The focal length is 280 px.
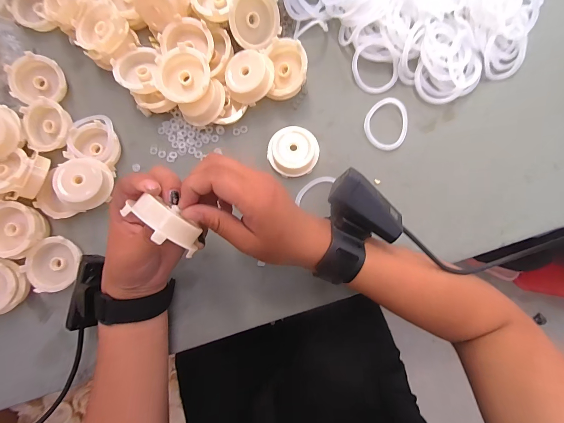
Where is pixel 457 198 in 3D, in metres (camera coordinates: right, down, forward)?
(0.206, -0.015, 0.327)

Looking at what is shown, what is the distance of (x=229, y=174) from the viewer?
0.193 m

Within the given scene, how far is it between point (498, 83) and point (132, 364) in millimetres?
510

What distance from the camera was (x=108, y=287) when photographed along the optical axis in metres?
0.255

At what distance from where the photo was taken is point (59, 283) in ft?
1.047

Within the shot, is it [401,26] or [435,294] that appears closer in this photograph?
[435,294]

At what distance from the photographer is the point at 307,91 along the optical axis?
0.340 m

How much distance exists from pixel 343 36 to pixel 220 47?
0.495 ft

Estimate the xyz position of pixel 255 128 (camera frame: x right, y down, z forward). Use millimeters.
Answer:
(-32, -100, 340)

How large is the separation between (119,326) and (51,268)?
124 millimetres

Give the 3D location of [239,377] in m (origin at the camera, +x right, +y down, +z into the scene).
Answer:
(-0.061, 0.240, 0.403)

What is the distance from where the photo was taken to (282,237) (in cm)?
21.4

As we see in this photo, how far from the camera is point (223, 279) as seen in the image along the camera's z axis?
0.321 metres

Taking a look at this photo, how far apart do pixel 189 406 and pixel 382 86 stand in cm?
53.6

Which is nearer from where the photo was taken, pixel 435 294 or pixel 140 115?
pixel 435 294

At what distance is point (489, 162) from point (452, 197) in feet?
0.198

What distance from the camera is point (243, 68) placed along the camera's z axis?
12.20 inches

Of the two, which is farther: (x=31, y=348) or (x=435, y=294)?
(x=31, y=348)

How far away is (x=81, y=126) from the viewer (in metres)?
0.332

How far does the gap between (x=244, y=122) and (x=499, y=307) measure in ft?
1.065

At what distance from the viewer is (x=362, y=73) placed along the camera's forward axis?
0.342m
